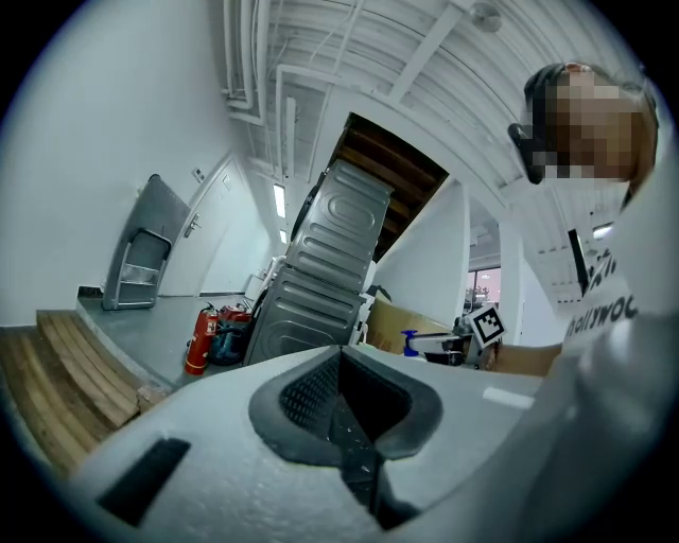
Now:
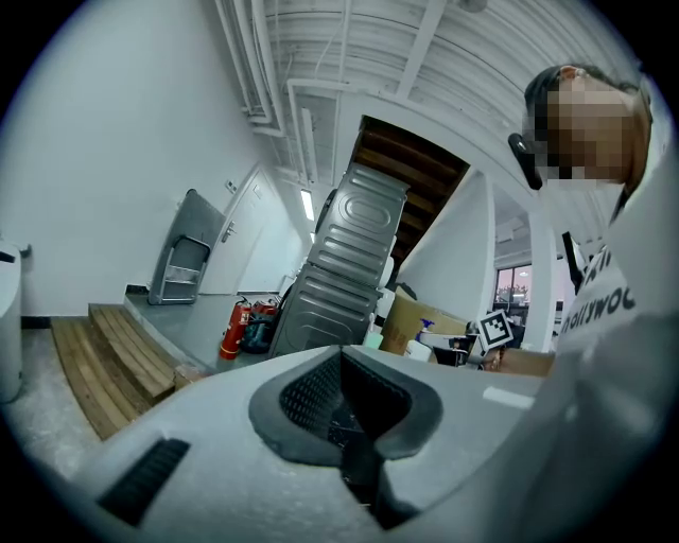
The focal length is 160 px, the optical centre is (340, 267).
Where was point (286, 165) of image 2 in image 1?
[261, 157]
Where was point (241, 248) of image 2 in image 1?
[205, 245]
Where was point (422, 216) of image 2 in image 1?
[398, 220]
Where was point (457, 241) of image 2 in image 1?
[432, 246]
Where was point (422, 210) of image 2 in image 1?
[398, 214]
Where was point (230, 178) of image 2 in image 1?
[199, 166]
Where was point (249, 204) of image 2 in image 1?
[217, 196]
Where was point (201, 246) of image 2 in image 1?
[161, 241]
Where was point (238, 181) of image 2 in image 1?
[207, 170]
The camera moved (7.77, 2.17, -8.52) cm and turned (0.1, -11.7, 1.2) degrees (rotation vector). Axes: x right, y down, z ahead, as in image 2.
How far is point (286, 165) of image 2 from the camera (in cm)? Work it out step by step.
Match in image 1: (261, 157)
Lens distortion: too large to triangulate
Depth by eye ≈ 245.4 cm
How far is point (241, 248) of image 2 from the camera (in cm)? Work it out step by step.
Match in image 1: (205, 245)
Lens distortion: too large to triangulate
Depth by eye ≈ 249.2 cm
